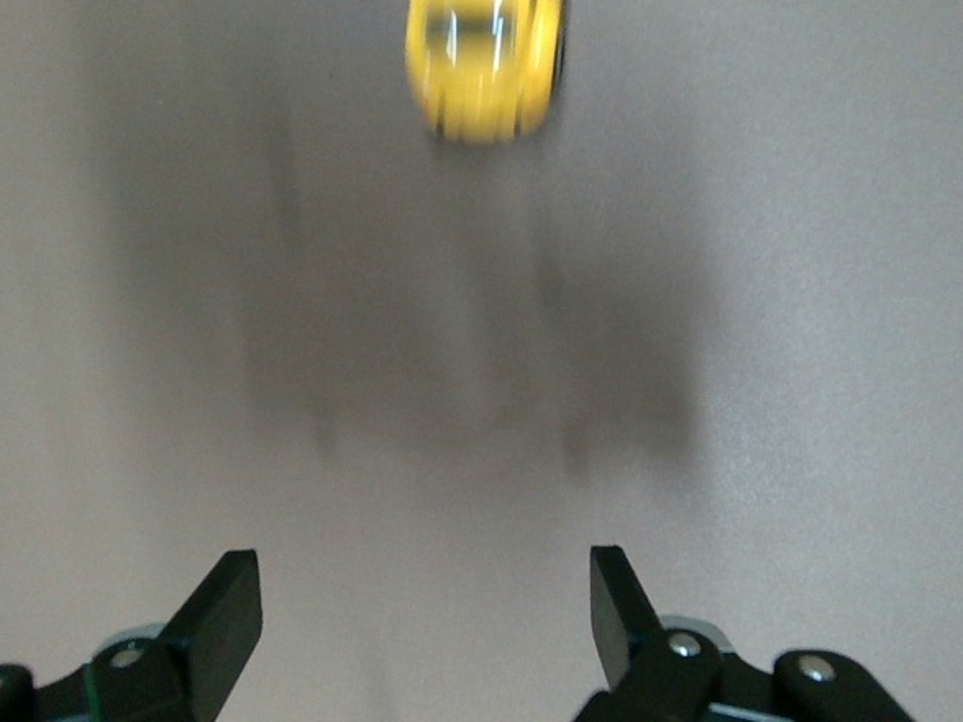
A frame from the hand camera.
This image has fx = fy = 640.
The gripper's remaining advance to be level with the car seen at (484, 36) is 2.9 centimeters.
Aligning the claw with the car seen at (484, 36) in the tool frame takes 1.6 centimeters right and 14.0 centimeters up.
